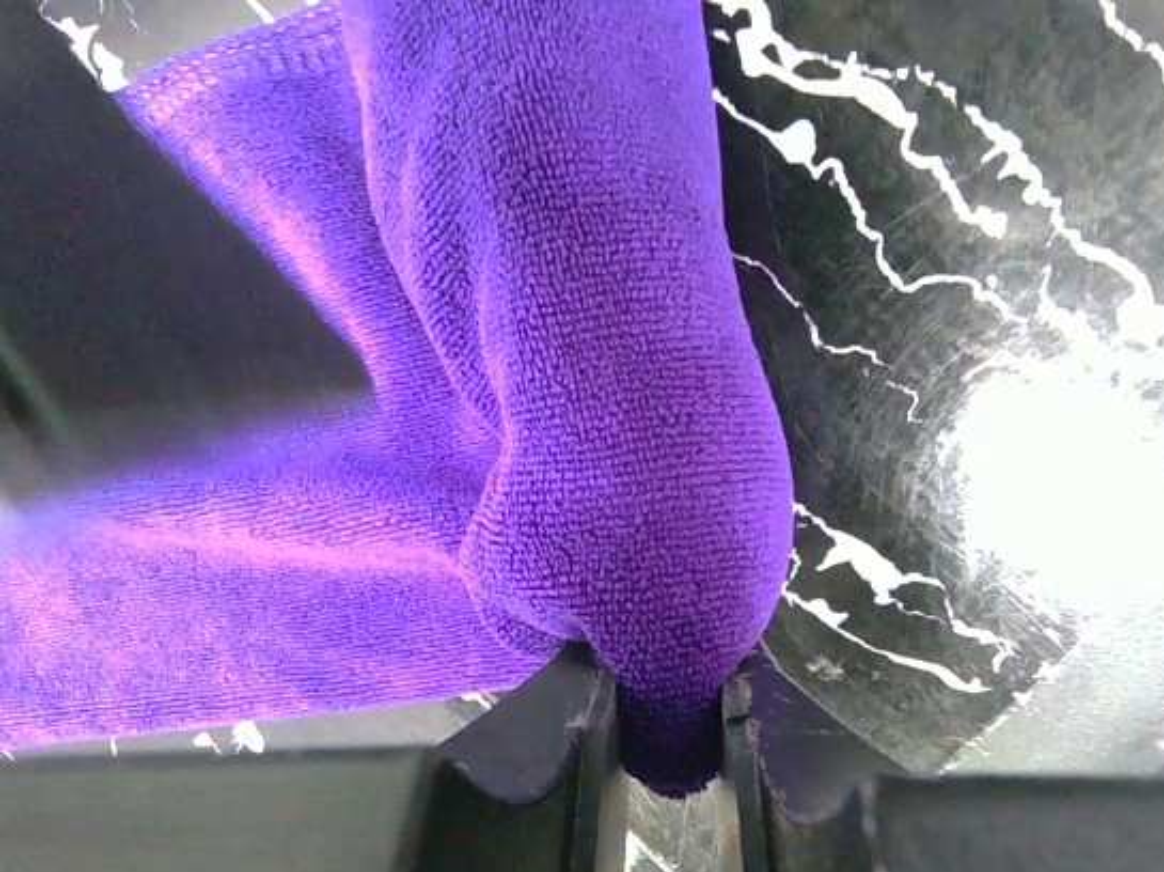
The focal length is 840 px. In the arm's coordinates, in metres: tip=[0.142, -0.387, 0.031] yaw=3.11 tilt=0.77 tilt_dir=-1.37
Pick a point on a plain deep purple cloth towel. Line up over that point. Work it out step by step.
Plain deep purple cloth towel: at (481, 180)
Going straight down, the gripper lands at: (700, 602)
Gap right in the image ≈ -0.021 m
Gap up in the image ≈ 0.069 m
Image right, in the arm's axes = (cos(yaw), sin(yaw)) = (cos(3.11), sin(3.11)) = (-1.000, 0.032)
Image up, in the arm's axes = (-sin(yaw), cos(yaw)) = (-0.032, -1.000)
Move = gap right × image right + gap up × image up = -0.021 × (-1.000, 0.032) + 0.069 × (-0.032, -1.000) = (0.019, -0.070) m
New position = tip + move = (0.142, -0.387) + (0.019, -0.070) = (0.161, -0.457) m
Distance to move = √(0.019² + (-0.070)²) = 0.073 m
Lined up before the move (within 0.02 m)? 0.073 ≥ 0.02, so no
